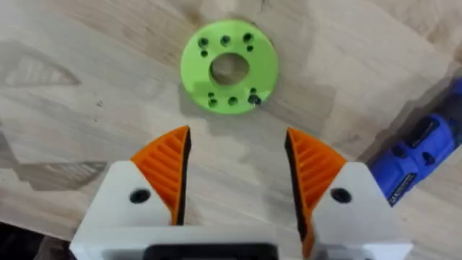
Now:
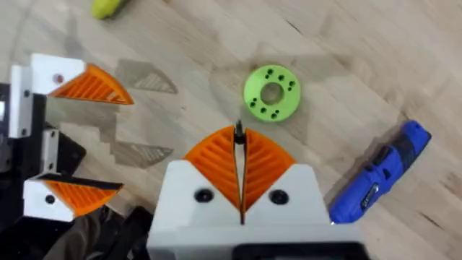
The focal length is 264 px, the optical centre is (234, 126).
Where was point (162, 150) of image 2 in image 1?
[92, 165]
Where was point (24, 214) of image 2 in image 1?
out of view
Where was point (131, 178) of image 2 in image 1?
[64, 204]
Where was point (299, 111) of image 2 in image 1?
[285, 82]
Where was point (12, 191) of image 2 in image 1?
out of view
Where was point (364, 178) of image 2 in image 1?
[392, 167]
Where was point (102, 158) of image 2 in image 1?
[13, 188]
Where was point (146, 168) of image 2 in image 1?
[78, 189]
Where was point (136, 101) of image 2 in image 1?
[21, 106]
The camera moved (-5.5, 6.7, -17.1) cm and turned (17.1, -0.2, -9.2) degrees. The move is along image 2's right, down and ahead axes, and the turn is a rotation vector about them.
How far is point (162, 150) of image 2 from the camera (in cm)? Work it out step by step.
Match in image 1: (92, 165)
Lens distortion: small
Corrected for the turn = (92, 165) rotated by (-17.1, 0.2, 9.2) degrees = (70, 225)
Parallax in x = 70 - 162 = -92 px
Pixels from centre = 70 - 234 = -164 px
Depth = (focal length * move right - pixels from centre * move ahead) / parallax = (264 * (-5.5) - (-164) * (-17.1)) / (-92) = (-1452 - 2804.4) / (-92) = -4256.4 / (-92) = 46.3 cm
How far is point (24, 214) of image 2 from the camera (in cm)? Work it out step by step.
Match in image 1: out of view, so can't triangulate
Depth ~ 27.8 cm
